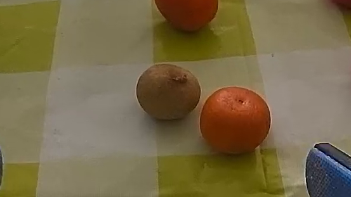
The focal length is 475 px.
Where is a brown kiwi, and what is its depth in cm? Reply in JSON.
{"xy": [169, 92], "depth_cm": 21.5}
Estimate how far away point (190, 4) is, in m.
0.248
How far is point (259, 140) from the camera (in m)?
0.205
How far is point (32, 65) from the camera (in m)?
0.258
